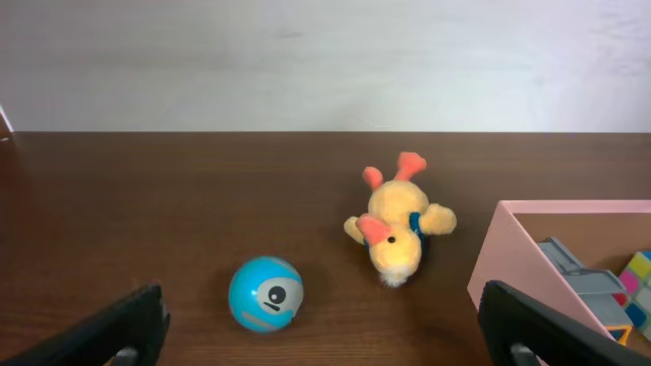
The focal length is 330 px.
Prompt: How far do the arm's fingertips sit from the multicoloured puzzle cube near (634,301)? In metres, please. Tell me briefly.
Response: Around 0.329 m to the multicoloured puzzle cube near (634,301).

Prompt: How far do the arm's fingertips sit from the round blue-and-grey toy near (265,291)? In metres, please. Tell me briefly.
Response: Around 0.160 m to the round blue-and-grey toy near (265,291).

